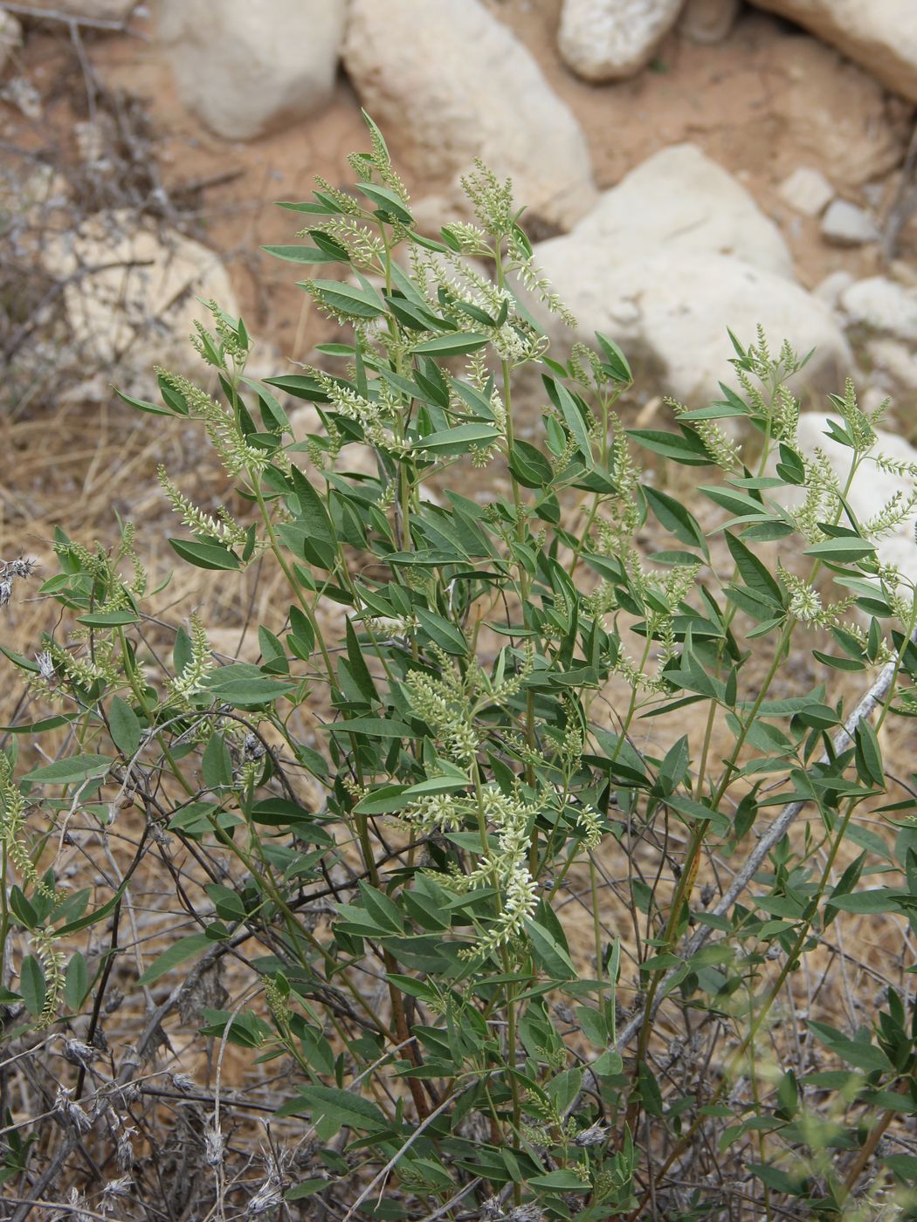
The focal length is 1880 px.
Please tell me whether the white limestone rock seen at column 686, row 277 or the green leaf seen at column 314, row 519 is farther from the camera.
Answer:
The white limestone rock.
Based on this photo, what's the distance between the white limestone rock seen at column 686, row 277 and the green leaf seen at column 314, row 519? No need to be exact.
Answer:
1.2 m.
